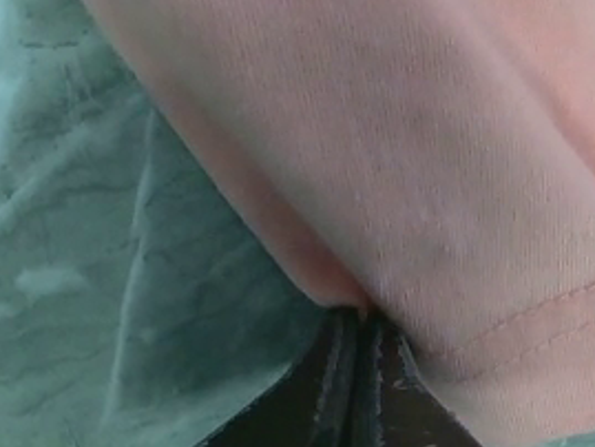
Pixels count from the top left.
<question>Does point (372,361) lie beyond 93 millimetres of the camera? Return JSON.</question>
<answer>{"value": true}</answer>
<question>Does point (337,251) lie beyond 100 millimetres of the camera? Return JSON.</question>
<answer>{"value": true}</answer>
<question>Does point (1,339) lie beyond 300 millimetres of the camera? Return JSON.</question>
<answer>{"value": false}</answer>
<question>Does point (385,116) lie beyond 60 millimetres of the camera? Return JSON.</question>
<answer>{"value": true}</answer>
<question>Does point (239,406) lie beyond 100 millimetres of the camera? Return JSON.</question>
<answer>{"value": true}</answer>
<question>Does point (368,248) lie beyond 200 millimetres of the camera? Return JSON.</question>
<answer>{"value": false}</answer>
